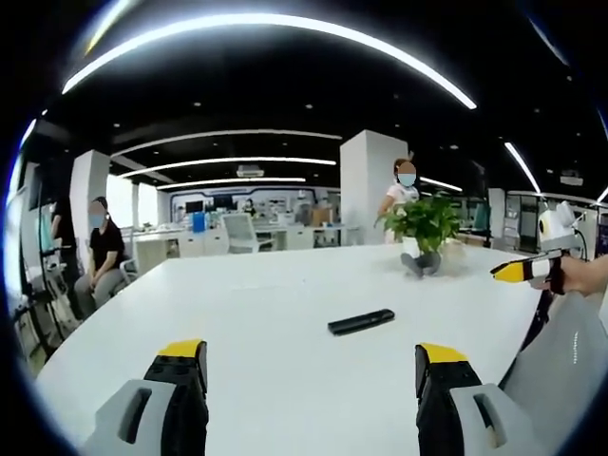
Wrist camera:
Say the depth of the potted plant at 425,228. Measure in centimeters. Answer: 70.0
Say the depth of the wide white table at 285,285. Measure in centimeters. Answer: 62.8
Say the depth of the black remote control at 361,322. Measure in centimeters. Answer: 37.6
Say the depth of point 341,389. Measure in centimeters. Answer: 21.8
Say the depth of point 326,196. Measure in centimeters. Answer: 526.5
